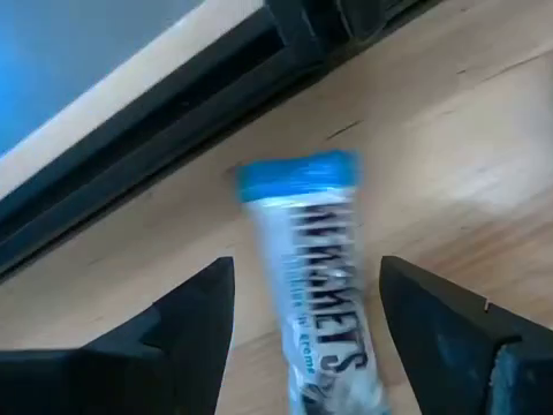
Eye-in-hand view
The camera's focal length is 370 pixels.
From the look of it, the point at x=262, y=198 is four inches from the camera.
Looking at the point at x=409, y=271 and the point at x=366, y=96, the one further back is the point at x=366, y=96.
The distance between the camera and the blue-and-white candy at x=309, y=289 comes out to four inches.
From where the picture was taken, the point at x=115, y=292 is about six inches away.
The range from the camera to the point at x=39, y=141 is five inches.
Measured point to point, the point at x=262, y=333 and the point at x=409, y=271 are two inches apart.
